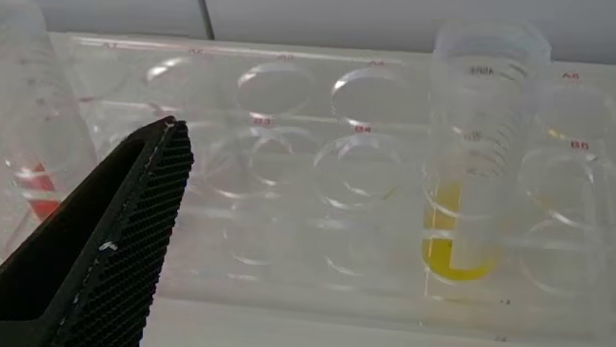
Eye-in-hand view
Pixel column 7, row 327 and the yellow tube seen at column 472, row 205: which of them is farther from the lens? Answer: yellow tube seen at column 472, row 205
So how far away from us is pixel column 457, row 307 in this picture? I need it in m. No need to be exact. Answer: 0.24
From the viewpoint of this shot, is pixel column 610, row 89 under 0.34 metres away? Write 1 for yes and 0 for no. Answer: 1
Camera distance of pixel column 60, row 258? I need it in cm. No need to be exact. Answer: 9
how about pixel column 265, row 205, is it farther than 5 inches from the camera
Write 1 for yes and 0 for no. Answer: 1
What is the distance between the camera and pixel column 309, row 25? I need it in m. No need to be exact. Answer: 0.37
